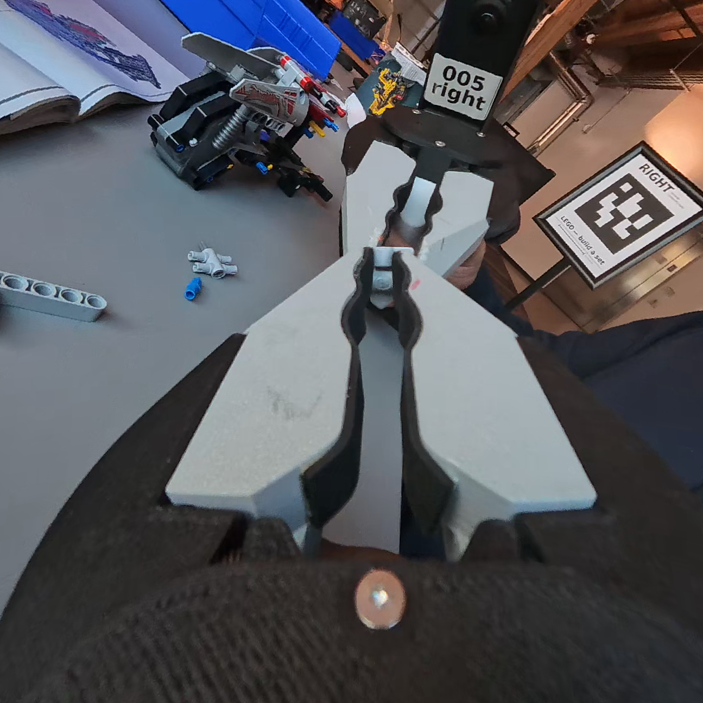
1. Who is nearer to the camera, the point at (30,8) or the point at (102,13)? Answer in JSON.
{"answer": "point at (30,8)"}
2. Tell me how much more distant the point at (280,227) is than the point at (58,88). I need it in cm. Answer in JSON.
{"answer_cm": 11.3}
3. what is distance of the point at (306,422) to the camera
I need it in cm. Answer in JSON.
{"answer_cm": 7.9}
